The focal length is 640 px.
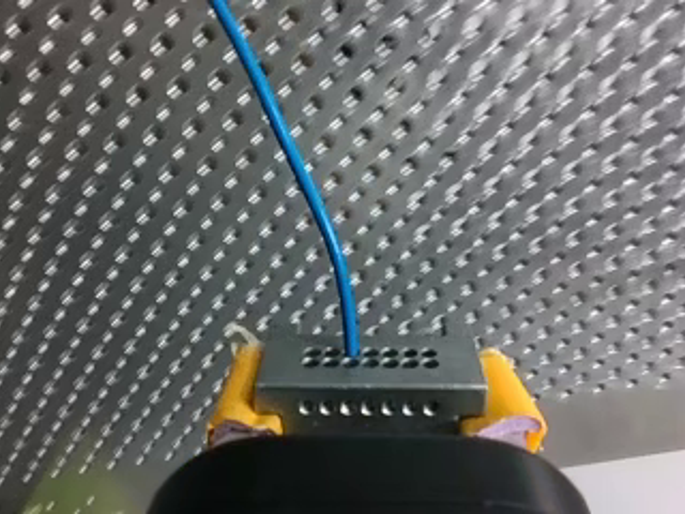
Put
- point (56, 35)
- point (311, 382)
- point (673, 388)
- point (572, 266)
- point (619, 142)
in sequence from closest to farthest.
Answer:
point (311, 382), point (56, 35), point (619, 142), point (572, 266), point (673, 388)

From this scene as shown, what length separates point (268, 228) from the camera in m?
0.349

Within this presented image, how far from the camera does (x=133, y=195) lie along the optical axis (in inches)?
13.21

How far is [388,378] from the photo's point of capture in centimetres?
11.4

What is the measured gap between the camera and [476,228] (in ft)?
1.129

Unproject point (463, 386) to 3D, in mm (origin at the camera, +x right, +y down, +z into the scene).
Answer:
(21, 23, 112)

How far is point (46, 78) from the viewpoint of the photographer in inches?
12.09

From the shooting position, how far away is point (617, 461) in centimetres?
43.1

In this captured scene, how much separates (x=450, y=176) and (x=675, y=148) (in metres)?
0.113

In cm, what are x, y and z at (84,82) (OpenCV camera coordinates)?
(-12.0, -8.1, 30.8)

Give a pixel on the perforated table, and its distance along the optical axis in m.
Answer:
[600, 161], 0.326 m

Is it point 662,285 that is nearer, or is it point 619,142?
point 619,142

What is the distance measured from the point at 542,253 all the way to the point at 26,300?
28.8 cm

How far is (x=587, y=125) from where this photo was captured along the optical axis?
0.317 meters

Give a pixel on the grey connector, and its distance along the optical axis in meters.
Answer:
(367,375), 0.114 meters

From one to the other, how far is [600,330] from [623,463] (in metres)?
0.118

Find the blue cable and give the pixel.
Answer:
(300, 176)

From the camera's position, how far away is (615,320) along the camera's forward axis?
37.6 centimetres

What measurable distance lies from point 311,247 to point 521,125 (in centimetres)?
12.6

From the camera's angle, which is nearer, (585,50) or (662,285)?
(585,50)
